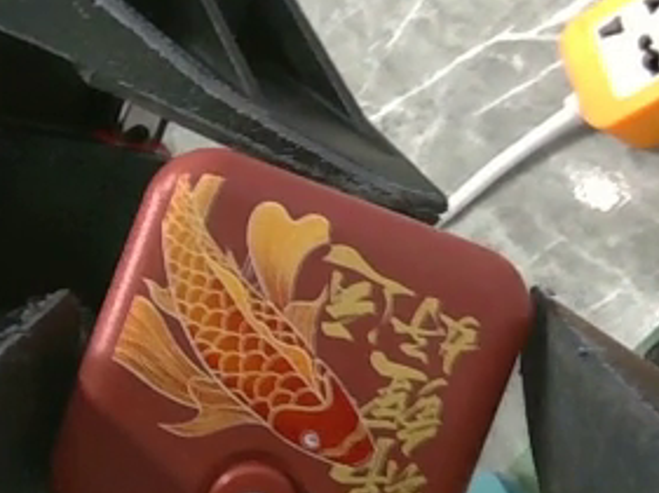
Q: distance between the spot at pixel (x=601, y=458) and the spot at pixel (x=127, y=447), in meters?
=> About 0.061m, straight-line.
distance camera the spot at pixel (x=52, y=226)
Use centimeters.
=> About 20.9cm from the camera.
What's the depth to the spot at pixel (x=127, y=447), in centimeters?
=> Roughly 12.4cm.
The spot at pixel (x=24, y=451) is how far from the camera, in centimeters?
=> That's 12.6cm.
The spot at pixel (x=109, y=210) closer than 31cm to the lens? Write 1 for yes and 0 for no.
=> 1
